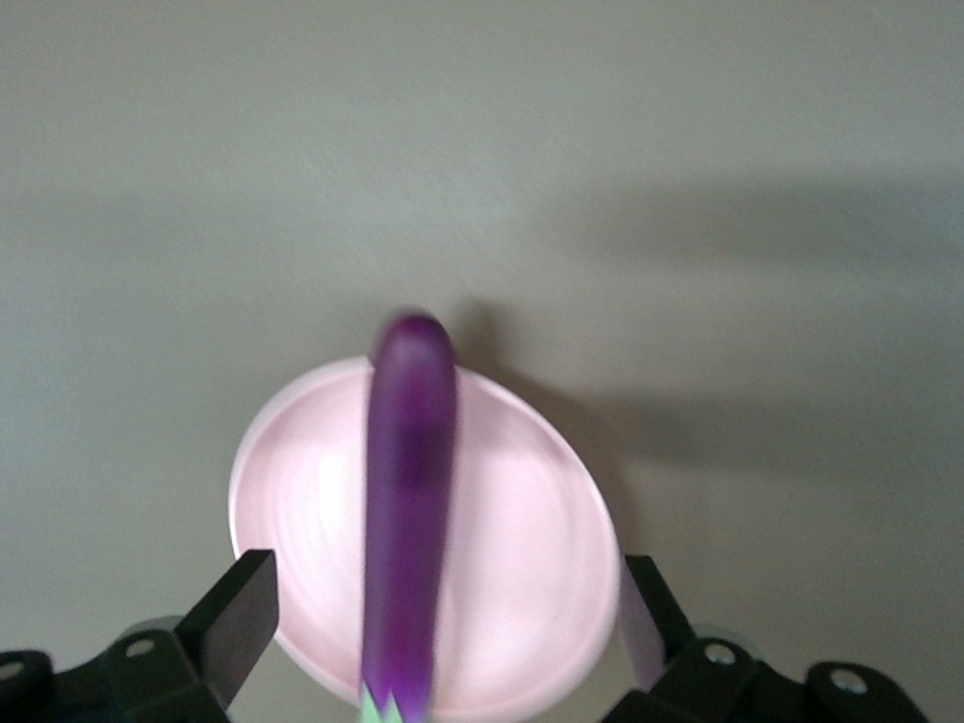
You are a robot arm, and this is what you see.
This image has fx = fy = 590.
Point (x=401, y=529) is 2.4 in above the table.
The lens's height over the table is 10.6 in.
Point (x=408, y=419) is 2.6 in above the table.
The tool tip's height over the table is 5.1 in.
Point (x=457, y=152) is 0.0 in above the table.
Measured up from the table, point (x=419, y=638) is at 2.0 in.
